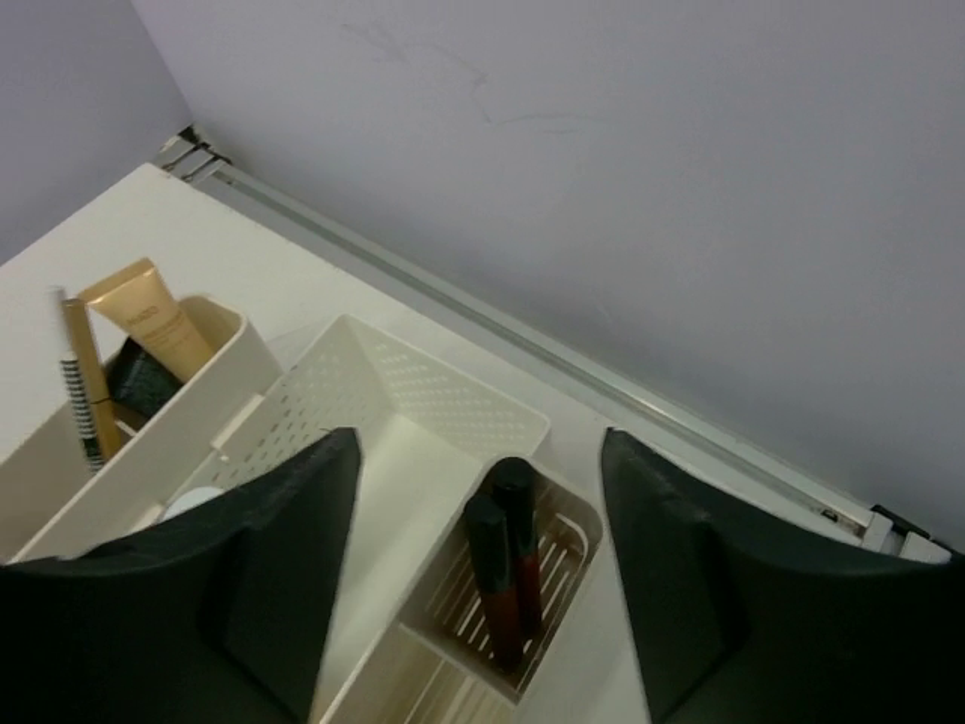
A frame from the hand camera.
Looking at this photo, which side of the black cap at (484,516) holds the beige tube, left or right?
Left.
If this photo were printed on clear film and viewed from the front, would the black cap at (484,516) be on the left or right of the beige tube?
Right.
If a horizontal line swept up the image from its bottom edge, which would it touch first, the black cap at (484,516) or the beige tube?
The black cap.
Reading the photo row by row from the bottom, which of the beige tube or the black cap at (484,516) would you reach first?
The black cap.
